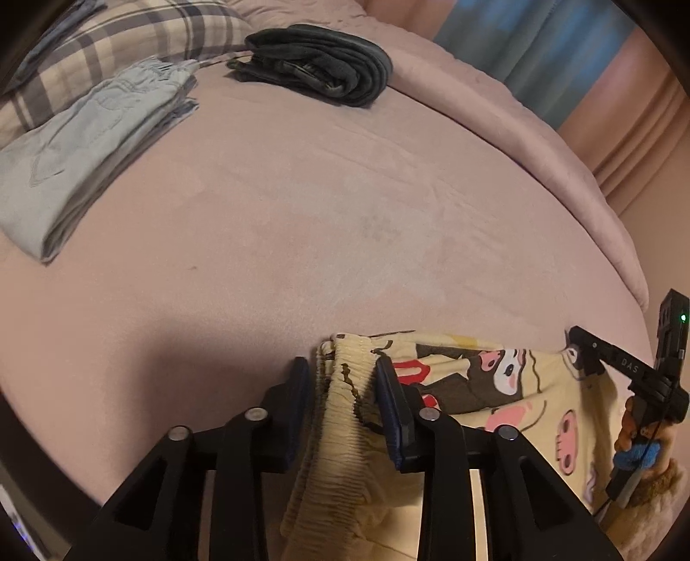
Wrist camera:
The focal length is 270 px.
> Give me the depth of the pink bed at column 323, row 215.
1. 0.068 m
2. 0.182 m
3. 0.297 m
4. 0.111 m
2
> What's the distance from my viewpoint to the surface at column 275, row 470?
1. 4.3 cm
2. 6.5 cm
2
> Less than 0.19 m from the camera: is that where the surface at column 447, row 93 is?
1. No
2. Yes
1
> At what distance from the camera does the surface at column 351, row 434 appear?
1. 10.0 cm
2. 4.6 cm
1
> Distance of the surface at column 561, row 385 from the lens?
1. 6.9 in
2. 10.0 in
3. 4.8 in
1
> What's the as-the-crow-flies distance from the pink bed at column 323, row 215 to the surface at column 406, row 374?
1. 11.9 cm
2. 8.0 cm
1
